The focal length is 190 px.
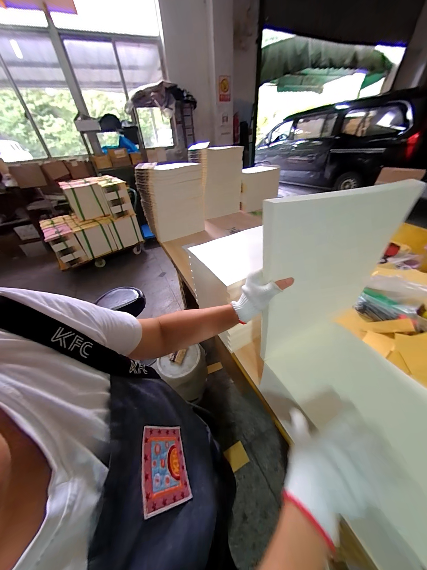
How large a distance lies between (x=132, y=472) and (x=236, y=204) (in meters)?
1.835

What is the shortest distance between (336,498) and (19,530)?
1.113 feet

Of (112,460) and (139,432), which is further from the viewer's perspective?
(139,432)

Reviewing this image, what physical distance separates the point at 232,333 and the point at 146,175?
1.123 metres

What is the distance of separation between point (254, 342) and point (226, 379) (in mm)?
856

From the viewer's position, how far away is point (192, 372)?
969 millimetres

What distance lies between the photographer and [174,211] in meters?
1.297

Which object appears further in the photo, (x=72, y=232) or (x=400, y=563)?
(x=72, y=232)

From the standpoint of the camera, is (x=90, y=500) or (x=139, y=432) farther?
(x=139, y=432)

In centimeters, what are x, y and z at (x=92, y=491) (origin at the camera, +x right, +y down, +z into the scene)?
(-10.9, 18.6, 16.8)

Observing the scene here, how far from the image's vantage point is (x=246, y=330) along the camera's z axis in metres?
0.605

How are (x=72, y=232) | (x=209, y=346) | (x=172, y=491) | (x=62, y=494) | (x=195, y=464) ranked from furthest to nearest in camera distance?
(x=72, y=232) → (x=209, y=346) → (x=195, y=464) → (x=172, y=491) → (x=62, y=494)

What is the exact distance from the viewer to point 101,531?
16.0 centimetres

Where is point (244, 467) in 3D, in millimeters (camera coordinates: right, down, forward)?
(166, 990, 1014)

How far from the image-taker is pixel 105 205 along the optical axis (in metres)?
2.361

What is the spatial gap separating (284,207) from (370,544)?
0.626 m

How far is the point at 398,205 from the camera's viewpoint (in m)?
0.320

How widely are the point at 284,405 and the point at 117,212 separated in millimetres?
2715

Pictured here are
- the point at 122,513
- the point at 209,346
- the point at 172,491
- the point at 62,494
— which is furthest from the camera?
the point at 209,346

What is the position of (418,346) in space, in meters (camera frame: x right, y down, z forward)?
(0.611, 0.183, 0.555)

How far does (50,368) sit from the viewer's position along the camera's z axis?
19.1 cm

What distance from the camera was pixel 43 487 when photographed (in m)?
0.144

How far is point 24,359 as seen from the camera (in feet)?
0.588
